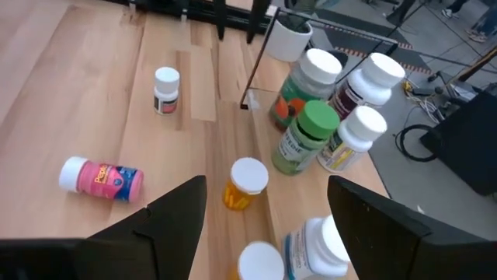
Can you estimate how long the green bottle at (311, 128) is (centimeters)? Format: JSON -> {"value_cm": 10.2}
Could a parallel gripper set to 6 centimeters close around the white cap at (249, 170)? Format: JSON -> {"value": true}
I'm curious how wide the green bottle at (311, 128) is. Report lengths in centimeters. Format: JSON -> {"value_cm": 4.5}
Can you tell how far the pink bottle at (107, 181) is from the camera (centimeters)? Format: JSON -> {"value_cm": 26.8}
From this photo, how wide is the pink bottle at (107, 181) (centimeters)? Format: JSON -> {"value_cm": 3.6}
